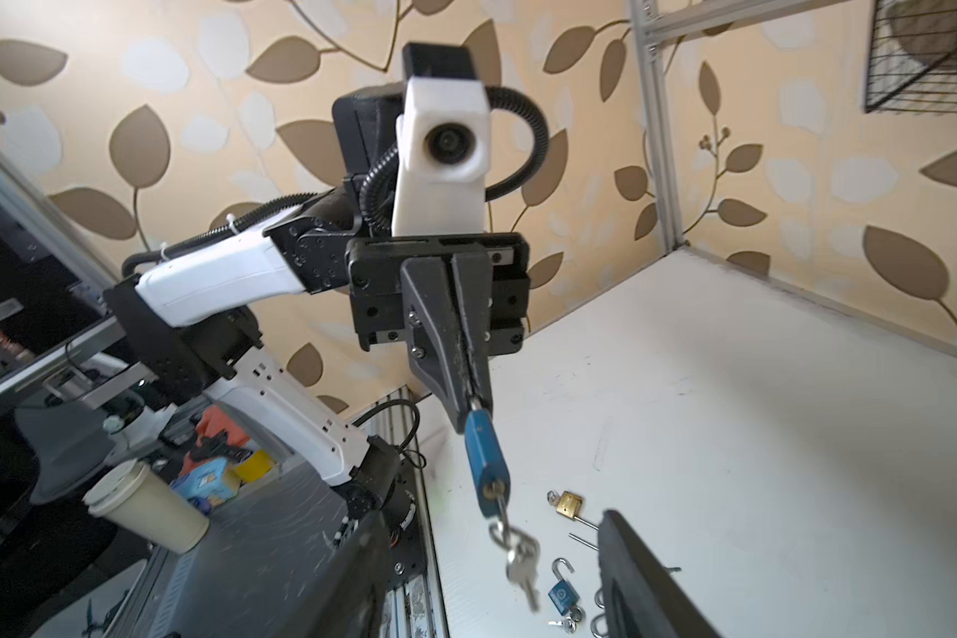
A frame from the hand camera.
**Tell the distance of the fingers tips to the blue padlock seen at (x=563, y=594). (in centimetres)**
41.6 cm

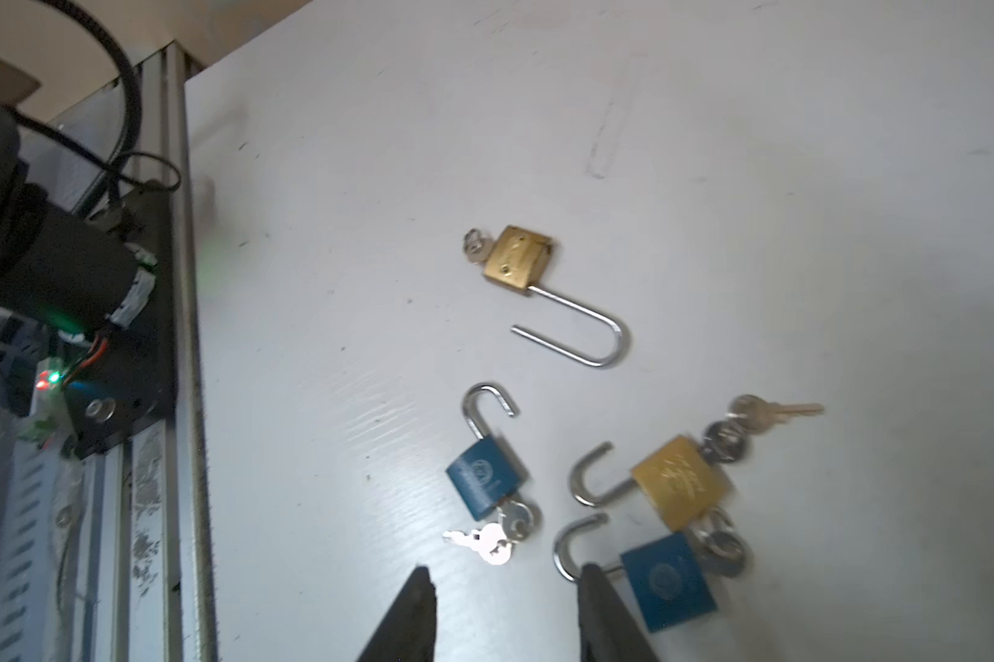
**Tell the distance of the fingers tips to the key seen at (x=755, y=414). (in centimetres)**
12.2 cm

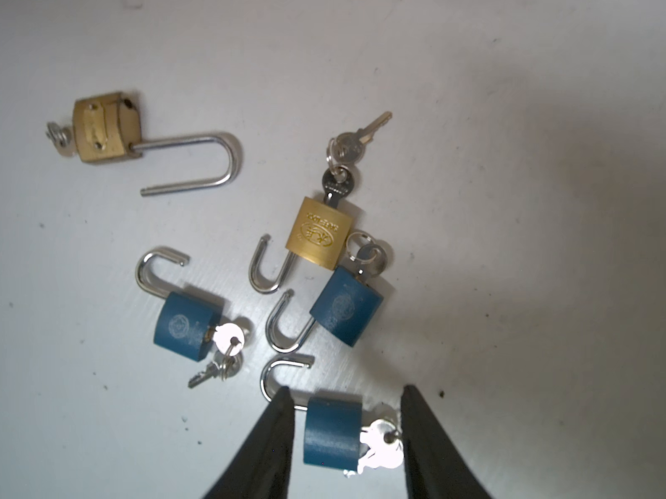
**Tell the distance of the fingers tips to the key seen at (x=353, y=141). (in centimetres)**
10.2 cm

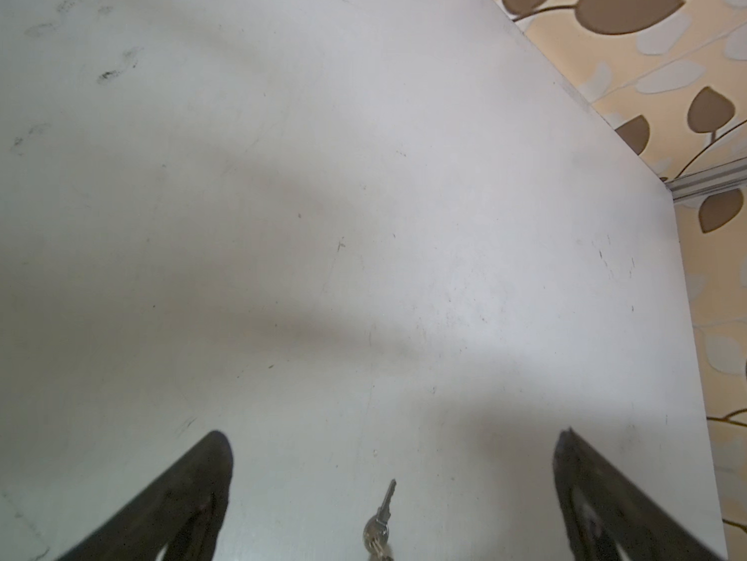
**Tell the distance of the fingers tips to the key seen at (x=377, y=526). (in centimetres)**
12.2 cm

